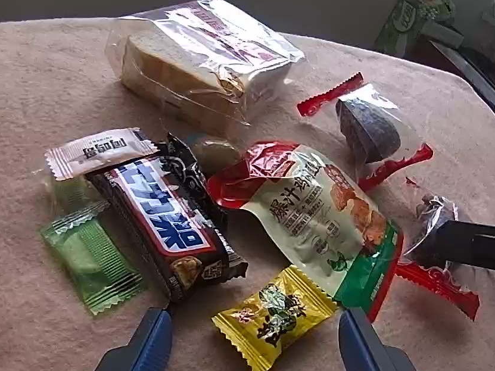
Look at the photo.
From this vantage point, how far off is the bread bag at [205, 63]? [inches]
About 6.9 in.
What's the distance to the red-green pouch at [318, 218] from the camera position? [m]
About 0.170 m.
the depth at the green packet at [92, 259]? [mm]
About 130 mm.
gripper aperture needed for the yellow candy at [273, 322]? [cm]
About 2.3 cm.
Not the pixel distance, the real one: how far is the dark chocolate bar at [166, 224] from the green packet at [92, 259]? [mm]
About 33 mm.
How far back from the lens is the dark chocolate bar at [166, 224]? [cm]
About 13.3 cm.
